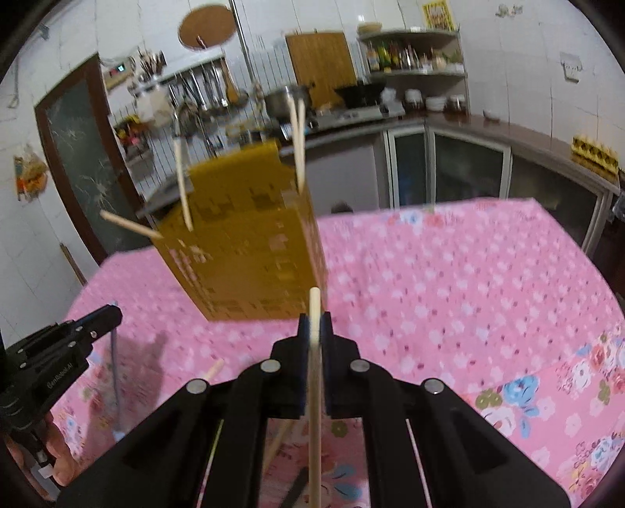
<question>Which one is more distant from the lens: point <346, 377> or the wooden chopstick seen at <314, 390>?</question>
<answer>Looks like the wooden chopstick seen at <314, 390>.</answer>
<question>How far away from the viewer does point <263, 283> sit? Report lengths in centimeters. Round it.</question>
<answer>Its depth is about 22 centimeters.</answer>
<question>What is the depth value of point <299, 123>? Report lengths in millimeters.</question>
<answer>It's roughly 209 millimeters from the lens.</answer>
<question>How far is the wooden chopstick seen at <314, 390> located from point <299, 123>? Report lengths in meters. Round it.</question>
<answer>Estimated: 0.22 meters.</answer>
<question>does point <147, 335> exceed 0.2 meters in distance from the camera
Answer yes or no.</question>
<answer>yes</answer>
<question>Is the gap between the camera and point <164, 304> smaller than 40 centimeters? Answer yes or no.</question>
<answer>yes</answer>
